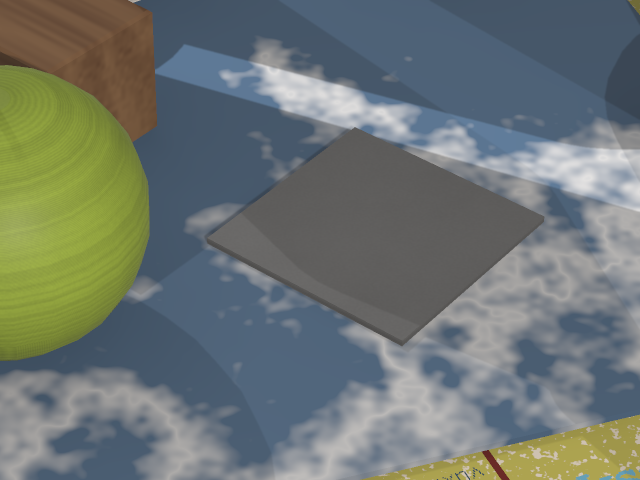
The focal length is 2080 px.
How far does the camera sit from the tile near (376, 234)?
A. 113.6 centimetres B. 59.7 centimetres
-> B
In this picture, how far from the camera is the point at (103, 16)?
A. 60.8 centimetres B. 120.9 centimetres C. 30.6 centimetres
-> A
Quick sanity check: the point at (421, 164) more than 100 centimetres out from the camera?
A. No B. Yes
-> A
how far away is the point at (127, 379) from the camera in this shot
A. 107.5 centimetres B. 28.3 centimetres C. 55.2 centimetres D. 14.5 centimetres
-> C
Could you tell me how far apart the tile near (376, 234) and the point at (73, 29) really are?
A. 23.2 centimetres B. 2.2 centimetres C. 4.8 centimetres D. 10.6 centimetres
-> D
